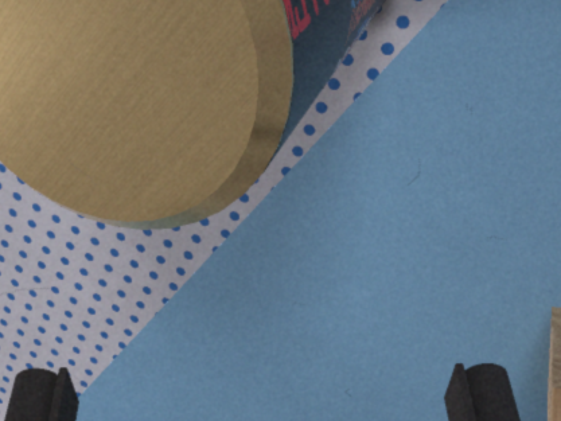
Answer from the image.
Please report the distance between the lens and the can seen at column 151, row 36. (in meters) A rough figure will do. Answer in JSON. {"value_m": 0.11}
What depth would a depth sensor at the camera report for pixel column 402, row 414 in meters? A rough figure will do. Answer in JSON. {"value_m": 0.30}
Is pixel column 50, row 65 further back in the scene than pixel column 310, row 221? Answer in JSON. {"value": false}
Is it the case that pixel column 392, row 140 is closer to the camera than pixel column 237, row 86? Answer in JSON. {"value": false}
distance from camera to pixel column 133, row 129 in meters? A rough figure will do. Answer in JSON. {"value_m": 0.12}
Give me the range from the camera to pixel column 489, row 273. (in meters) A rough figure will do. Answer in JSON. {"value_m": 0.25}
